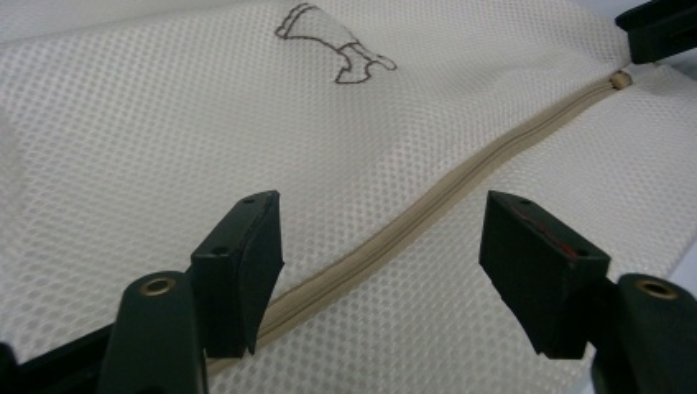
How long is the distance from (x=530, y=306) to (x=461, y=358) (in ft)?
0.239

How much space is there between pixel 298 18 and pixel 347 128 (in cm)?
8.7

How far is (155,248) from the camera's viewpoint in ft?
0.484

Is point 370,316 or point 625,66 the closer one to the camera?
point 370,316

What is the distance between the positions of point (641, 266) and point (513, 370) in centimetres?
9.2

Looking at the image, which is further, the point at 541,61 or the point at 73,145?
the point at 541,61

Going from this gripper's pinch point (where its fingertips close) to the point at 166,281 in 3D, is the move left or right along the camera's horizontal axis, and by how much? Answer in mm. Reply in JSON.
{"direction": "left", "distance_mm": 45}

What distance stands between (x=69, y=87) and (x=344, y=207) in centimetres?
14.5

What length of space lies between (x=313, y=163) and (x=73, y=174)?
108mm

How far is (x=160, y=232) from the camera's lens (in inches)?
6.00

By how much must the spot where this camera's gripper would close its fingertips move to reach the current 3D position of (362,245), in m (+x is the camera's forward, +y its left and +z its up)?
(0.044, 0.003, -0.014)

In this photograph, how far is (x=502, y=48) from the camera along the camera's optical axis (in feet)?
0.870

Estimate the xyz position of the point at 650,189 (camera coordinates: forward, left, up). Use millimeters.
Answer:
(205, -175, 4)

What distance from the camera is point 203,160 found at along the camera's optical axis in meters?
0.176

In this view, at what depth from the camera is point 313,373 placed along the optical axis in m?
0.135

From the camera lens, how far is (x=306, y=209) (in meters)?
0.165

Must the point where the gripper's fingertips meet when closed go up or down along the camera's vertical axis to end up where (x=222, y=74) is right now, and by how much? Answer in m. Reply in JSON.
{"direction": "up", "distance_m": 0.077}

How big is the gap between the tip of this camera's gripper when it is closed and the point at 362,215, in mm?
49

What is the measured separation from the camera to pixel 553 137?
22.2 centimetres

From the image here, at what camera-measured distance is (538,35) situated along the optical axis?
282 millimetres

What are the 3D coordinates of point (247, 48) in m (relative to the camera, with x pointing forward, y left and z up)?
(0.210, 0.060, 0.088)

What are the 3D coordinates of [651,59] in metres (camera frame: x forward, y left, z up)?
(0.258, -0.221, 0.100)

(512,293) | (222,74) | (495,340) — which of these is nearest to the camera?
(512,293)

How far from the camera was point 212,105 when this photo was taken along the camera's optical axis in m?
0.191

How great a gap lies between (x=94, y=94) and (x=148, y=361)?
173mm

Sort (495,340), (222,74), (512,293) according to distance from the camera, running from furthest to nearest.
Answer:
(222,74)
(495,340)
(512,293)

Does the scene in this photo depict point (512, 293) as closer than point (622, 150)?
Yes
